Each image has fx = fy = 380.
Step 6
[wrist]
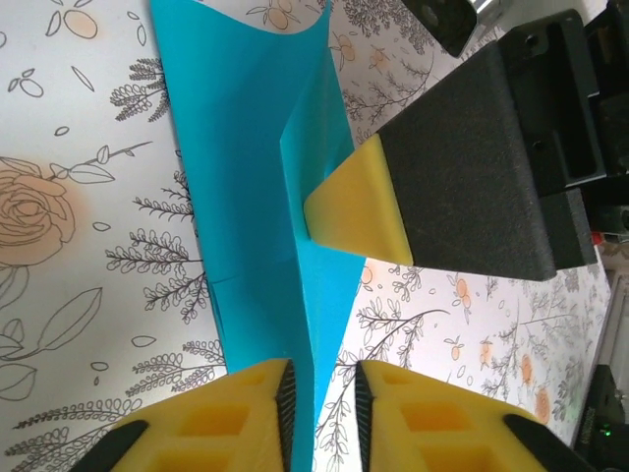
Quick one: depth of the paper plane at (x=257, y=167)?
approximately 15 cm
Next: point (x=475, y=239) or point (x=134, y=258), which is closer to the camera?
point (x=475, y=239)
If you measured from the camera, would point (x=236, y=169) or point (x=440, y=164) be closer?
point (x=440, y=164)
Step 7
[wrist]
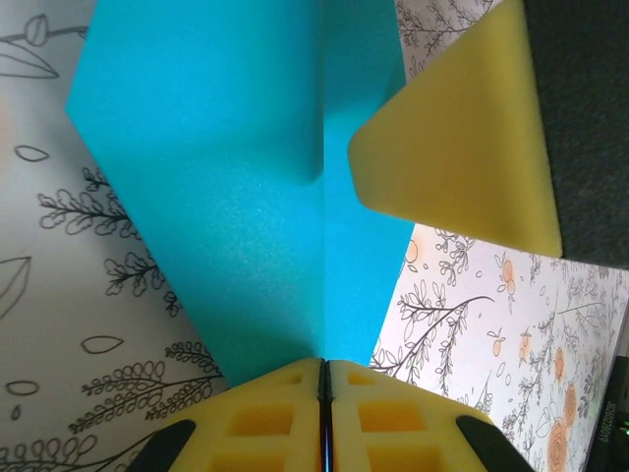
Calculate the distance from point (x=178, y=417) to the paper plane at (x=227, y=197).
approximately 5 cm
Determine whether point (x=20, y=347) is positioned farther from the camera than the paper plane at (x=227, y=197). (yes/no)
no
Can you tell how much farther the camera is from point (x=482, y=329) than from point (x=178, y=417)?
approximately 12 cm
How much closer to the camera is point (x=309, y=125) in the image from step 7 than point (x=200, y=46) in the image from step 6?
5 cm
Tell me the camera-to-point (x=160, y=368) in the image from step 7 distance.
approximately 8 cm
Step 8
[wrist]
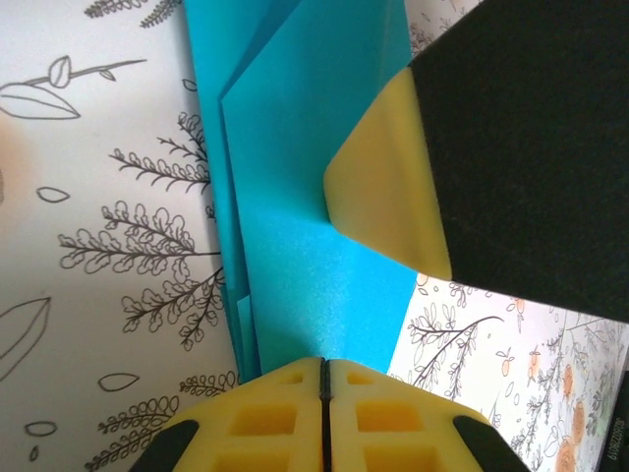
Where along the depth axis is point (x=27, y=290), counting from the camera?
approximately 6 cm
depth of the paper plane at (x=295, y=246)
approximately 10 cm
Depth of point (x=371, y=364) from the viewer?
approximately 12 cm
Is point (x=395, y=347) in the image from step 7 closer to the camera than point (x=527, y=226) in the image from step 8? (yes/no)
no
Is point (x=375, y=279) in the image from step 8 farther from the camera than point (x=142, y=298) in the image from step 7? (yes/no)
yes
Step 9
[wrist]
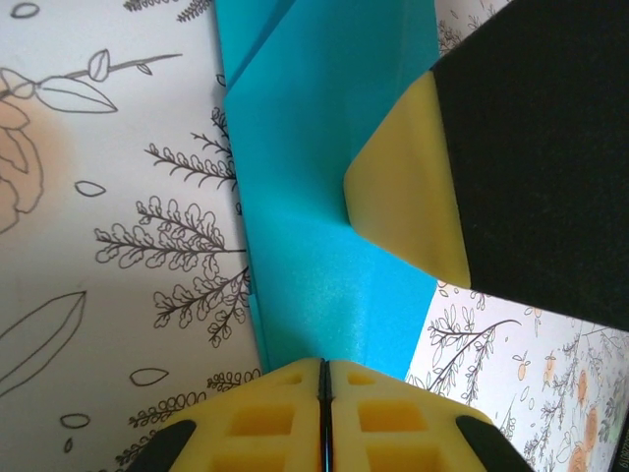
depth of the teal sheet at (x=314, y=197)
approximately 10 cm
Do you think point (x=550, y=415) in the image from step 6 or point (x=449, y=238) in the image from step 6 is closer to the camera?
point (x=449, y=238) in the image from step 6
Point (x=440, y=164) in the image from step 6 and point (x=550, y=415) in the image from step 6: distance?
approximately 32 cm
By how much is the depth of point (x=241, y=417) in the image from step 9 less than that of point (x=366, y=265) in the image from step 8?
5 cm
